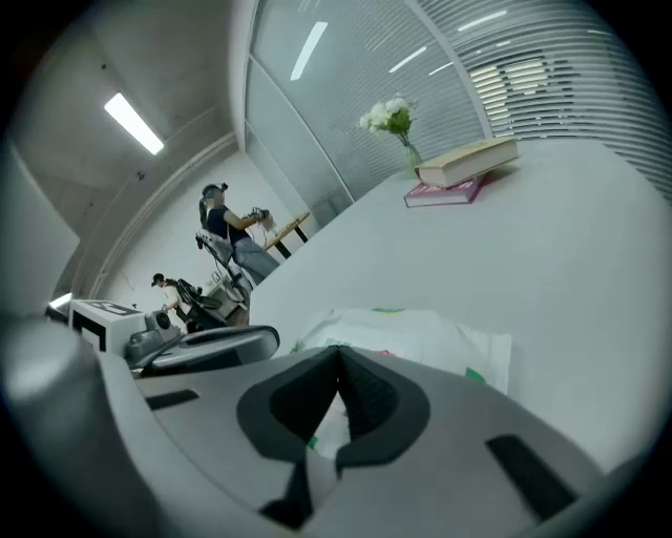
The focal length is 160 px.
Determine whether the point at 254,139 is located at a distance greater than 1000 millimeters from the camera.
yes
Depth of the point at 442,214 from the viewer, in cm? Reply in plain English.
The point at 442,214 is at a depth of 26.4 centimeters.
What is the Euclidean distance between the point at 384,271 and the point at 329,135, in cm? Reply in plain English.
A straight line from the point at 384,271 to the point at 329,135 would be 127.0 centimeters long.
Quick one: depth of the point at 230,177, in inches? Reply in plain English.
Relative to the camera, the point at 230,177 sits at a depth of 105.7 inches.
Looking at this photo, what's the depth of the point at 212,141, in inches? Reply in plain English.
The point at 212,141 is at a depth of 85.4 inches.
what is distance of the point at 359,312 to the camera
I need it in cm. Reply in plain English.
The point at 359,312 is at a depth of 14.5 centimeters.
